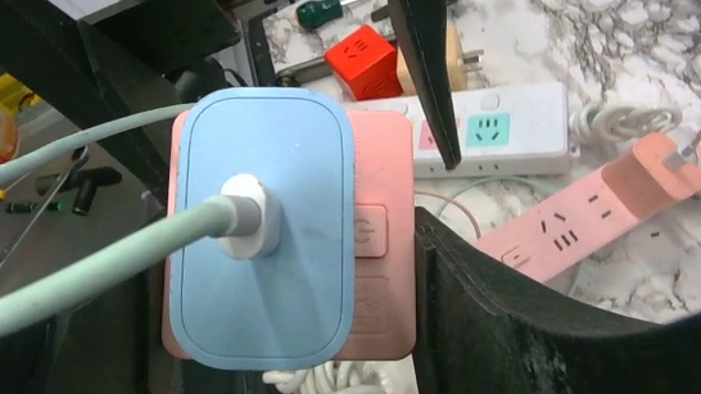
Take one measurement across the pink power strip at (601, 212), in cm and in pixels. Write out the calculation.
Physical size ≈ 4.4 cm
Opposite edges: (582, 180), (616, 238)
Apparent size = √((616 − 582)² + (238 − 180)²) = 67 px
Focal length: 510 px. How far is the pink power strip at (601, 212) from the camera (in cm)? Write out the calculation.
Distance = focal length × physical size ÷ apparent size = 510 × 4.4 ÷ 67 = 33.5 cm
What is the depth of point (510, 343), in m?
0.066
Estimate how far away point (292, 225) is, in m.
0.093
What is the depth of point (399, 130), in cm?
12.3
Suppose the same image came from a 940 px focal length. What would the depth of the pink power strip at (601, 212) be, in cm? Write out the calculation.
Distance = focal length × physical size ÷ apparent size = 940 × 4.4 ÷ 67 = 61.7 cm
